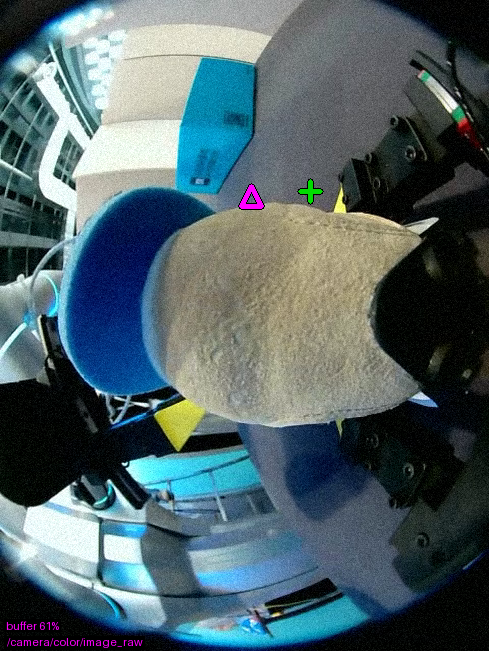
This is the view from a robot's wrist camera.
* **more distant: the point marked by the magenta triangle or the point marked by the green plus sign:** the point marked by the magenta triangle
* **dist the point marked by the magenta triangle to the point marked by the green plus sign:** 7.3 in
